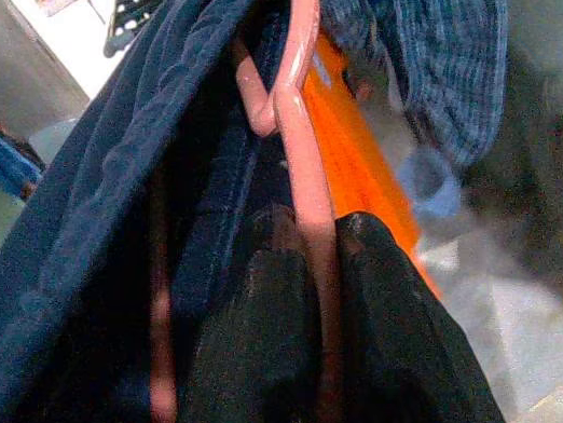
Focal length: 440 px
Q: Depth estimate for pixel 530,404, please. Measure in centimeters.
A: 77.0 centimeters
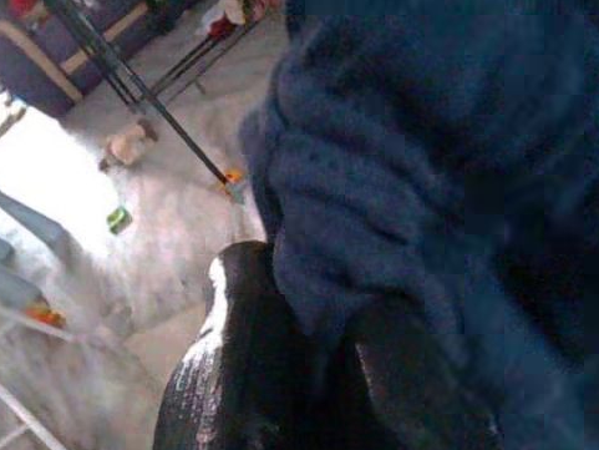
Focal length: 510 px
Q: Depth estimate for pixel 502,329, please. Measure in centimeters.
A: 8.5 centimeters
